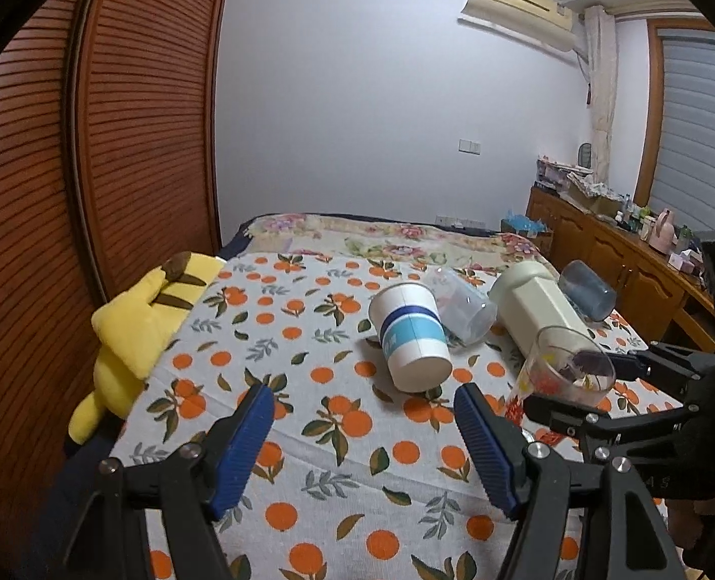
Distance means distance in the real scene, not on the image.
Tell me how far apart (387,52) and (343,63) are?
30.4 cm

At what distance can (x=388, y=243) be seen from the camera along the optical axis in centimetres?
128.0

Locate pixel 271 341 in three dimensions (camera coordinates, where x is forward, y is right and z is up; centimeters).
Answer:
(30.6, -8.8, -5.2)

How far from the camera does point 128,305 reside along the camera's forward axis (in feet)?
1.39

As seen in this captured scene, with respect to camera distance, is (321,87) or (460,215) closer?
(321,87)

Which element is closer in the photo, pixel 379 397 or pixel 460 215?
pixel 379 397

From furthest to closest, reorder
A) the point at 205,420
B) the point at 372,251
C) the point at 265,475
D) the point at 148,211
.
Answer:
the point at 372,251
the point at 148,211
the point at 205,420
the point at 265,475

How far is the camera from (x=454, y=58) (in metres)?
1.64

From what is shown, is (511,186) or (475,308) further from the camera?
(511,186)

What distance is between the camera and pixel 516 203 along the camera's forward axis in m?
2.21

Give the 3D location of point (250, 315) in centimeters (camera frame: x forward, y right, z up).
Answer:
(33.9, -12.2, -2.8)

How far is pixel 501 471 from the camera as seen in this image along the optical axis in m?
0.06

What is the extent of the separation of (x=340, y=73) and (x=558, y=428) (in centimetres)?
220.8

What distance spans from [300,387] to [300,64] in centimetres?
215.2

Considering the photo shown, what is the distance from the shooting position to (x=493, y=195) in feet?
7.18

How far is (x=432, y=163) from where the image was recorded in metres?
2.07

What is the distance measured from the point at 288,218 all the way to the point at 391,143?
1063 millimetres

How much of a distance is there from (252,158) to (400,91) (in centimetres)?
112.7

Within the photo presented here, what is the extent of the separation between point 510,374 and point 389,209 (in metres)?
2.07

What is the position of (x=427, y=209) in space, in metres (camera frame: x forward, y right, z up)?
(2.250, 0.527, 0.612)

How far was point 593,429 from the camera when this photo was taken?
10.5cm

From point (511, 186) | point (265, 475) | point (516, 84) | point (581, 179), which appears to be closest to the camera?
point (265, 475)

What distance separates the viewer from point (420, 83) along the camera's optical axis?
175.1 centimetres
